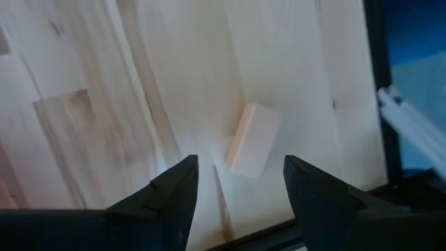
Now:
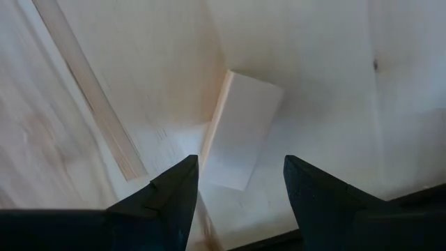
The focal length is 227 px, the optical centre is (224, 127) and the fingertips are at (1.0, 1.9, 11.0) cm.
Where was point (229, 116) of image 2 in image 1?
[249, 130]
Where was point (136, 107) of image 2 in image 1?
[185, 123]
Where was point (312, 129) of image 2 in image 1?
[298, 143]
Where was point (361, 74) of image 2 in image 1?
[325, 109]
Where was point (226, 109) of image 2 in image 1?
[248, 126]
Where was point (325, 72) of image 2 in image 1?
[304, 106]
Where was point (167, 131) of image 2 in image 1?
[203, 141]
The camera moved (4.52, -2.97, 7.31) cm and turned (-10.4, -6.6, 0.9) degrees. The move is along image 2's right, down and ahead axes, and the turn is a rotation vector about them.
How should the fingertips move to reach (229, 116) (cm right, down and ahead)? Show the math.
In image 1: (249, 130)
Lens distortion: small
Corrected for the turn = (249, 130) rotated by (10.4, 6.6, -0.9) degrees = (276, 87)
Shift in x = 276 − 229 = 47 px
Pixels from centre = 276 − 224 = 52 px
Depth = (focal length × move right − pixels from centre × move ahead) / shift = (227 × 4.52 − 52 × 7.31) / 47 = (1026.04 − 380.12) / 47 = 645.92 / 47 = 13.7 cm
Right of the camera = (x − centre x) × depth / focal length = (229 − 224) × 13.7 / 227 = 0.3 cm
Down from the camera = (y − centre y) × depth / focal length = (116 − 127) × 13.7 / 227 = -0.7 cm
Offset = (right, down, depth) − fingertips = (0.3, -0.7, 13.7) − (1.0, 1.9, 11.0) = (-0.7, -2.6, 2.7) cm
Between the fingers? no
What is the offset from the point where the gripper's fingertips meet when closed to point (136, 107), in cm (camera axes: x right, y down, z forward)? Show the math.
In image 1: (185, 123)
Lens distortion: small
Corrected for the turn = (185, 123) rotated by (10.4, 6.6, -0.9) degrees = (211, 82)
Shift in x = 211 − 136 = 75 px
Pixels from centre = 211 − 224 = -13 px
Depth = (focal length × move right − pixels from centre × move ahead) / shift = (227 × 4.52 − (-13) × 7.31) / 75 = (1026.04 − (-95.03)) / 75 = 1121.07 / 75 = 14.9 cm
Right of the camera = (x − centre x) × depth / focal length = (136 − 224) × 14.9 / 227 = -5.8 cm
Down from the camera = (y − centre y) × depth / focal length = (107 − 127) × 14.9 / 227 = -1.3 cm
Offset = (right, down, depth) − fingertips = (-5.8, -1.3, 14.9) − (1.0, 1.9, 11.0) = (-6.8, -3.2, 3.9) cm
Between the fingers? no
